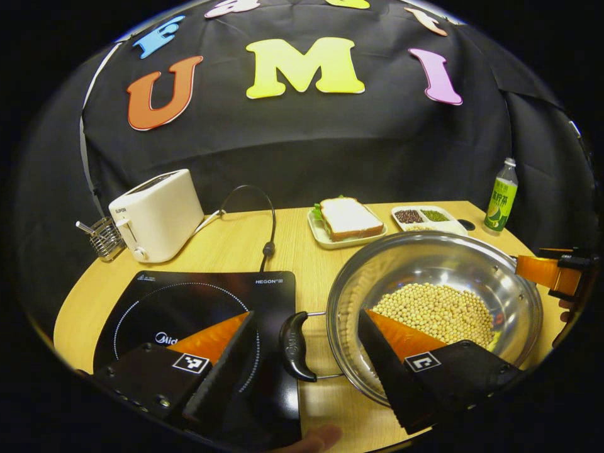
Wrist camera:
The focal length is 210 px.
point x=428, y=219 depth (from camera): 15 in.
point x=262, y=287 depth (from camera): 9 in.
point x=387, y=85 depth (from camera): 16 in.
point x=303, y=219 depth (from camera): 18 in.
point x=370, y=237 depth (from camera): 14 in.
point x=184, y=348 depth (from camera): 3 in.
